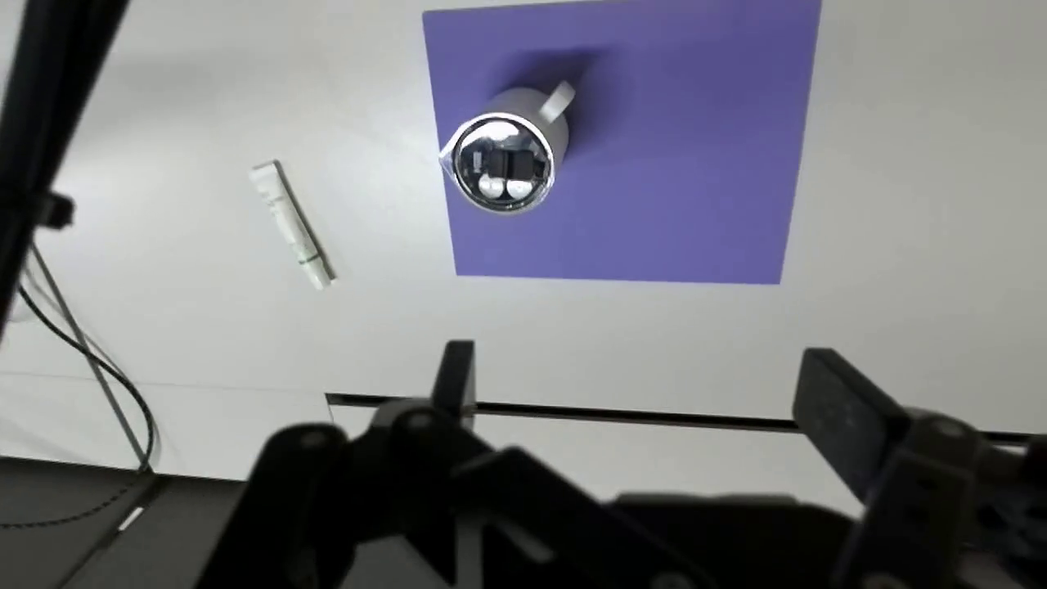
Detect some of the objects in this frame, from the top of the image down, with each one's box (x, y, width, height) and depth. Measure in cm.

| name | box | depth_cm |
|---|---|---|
| purple mat | [424, 0, 396, 284] | 53.6 |
| white pitcher | [440, 82, 134, 132] | 48.5 |
| white tube | [249, 160, 82, 130] | 62.6 |

